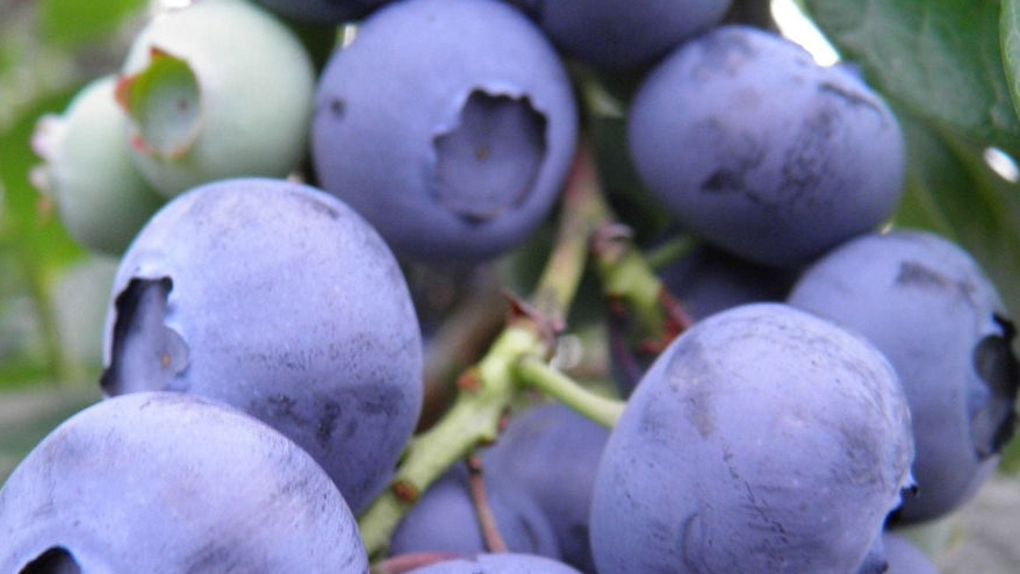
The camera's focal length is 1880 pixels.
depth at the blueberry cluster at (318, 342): 8.8 cm
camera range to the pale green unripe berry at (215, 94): 10.5 cm
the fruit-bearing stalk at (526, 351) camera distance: 9.8 cm
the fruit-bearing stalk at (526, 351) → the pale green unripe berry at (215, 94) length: 2.3 cm
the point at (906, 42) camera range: 10.6 cm
